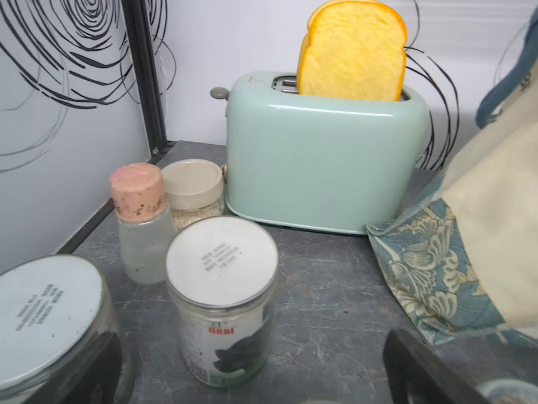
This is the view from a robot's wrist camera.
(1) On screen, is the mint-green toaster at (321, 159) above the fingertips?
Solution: yes
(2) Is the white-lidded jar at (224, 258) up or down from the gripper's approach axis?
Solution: down
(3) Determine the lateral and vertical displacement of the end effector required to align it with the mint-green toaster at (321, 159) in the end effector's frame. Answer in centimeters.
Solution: right by 7.6 cm, down by 3.4 cm
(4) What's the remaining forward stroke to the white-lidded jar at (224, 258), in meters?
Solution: 0.102 m
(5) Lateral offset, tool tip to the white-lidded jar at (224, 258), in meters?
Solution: left by 0.020 m
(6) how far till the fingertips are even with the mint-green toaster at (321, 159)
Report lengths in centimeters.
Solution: 22.8 cm
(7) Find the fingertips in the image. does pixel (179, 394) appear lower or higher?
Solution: lower
